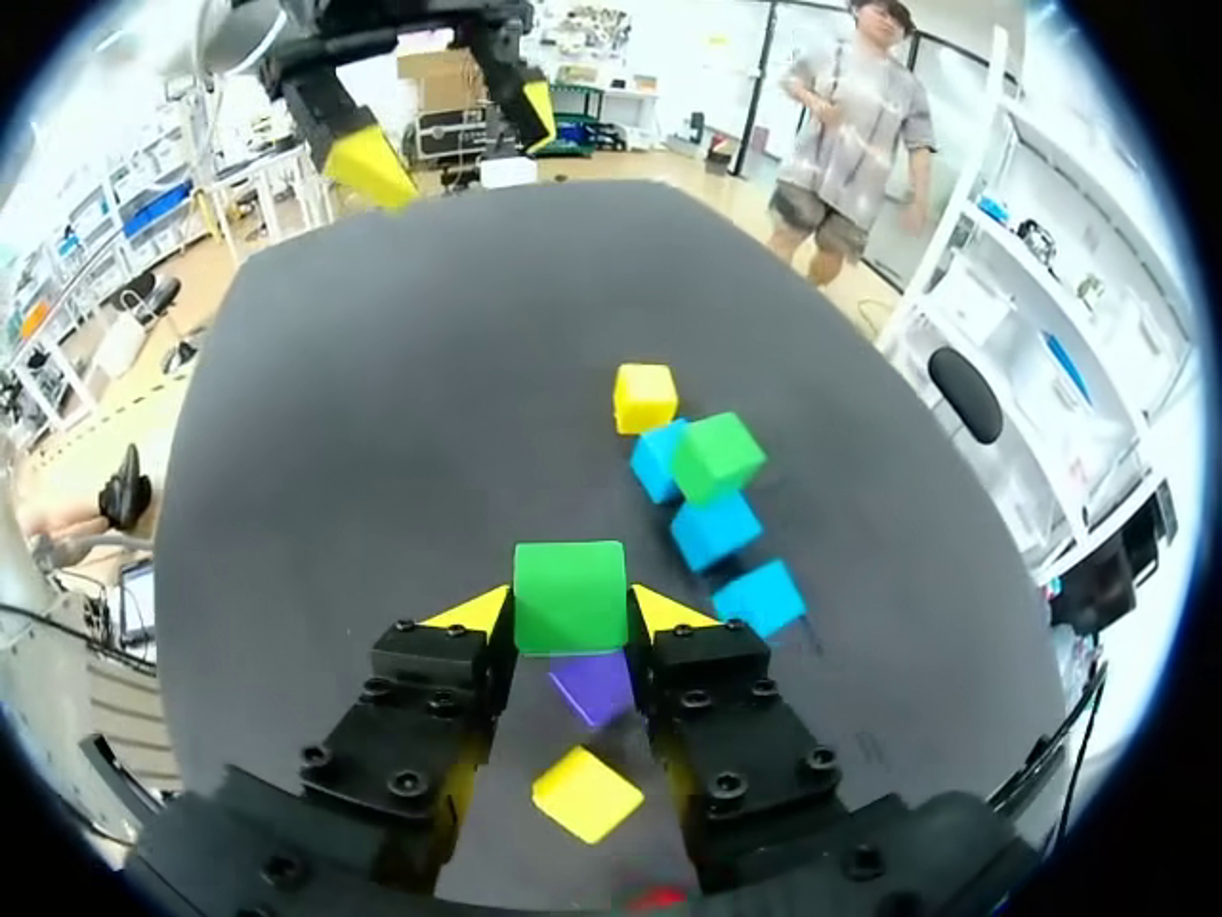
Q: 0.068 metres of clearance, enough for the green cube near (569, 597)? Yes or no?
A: Yes.
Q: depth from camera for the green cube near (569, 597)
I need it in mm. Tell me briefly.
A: The green cube near (569, 597) sits 98 millimetres from the camera.
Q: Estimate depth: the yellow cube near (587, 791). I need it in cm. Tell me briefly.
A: The yellow cube near (587, 791) sits 10.7 centimetres from the camera.
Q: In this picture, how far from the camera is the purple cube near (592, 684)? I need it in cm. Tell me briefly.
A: The purple cube near (592, 684) has a depth from the camera of 13.4 centimetres.
